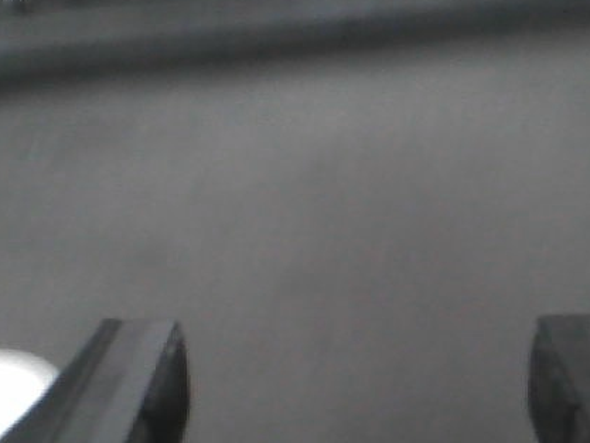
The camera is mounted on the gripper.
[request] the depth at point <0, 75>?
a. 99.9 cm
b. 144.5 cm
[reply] a
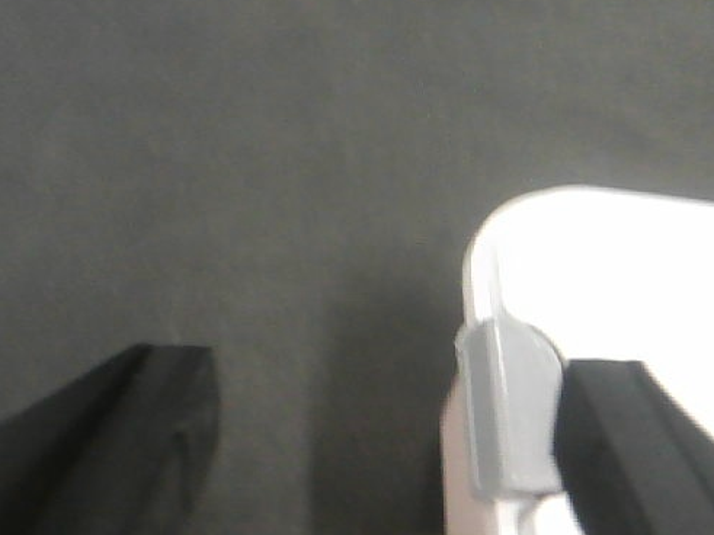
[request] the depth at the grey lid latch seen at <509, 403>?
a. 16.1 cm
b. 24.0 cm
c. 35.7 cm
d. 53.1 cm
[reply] b
